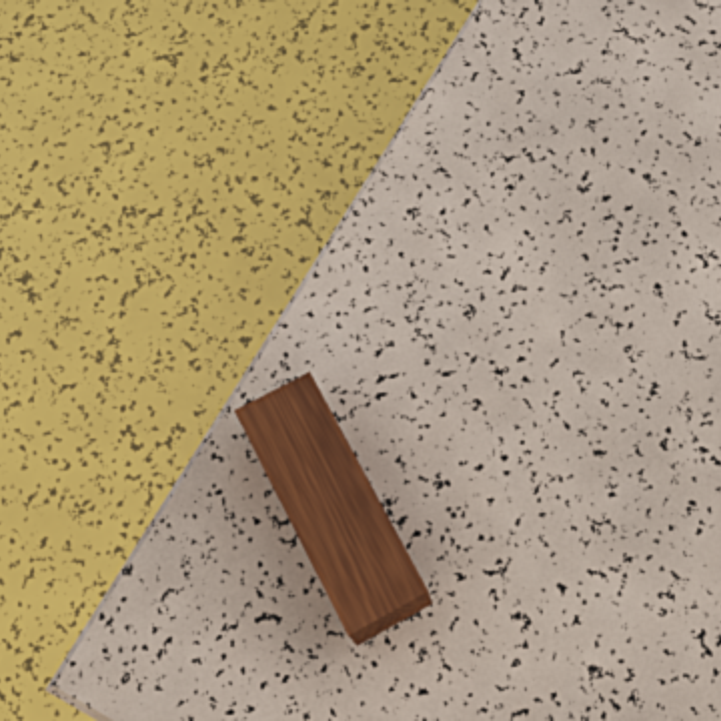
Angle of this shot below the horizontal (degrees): 68°
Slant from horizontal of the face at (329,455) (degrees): 0°
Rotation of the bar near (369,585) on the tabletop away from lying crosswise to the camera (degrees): 63°
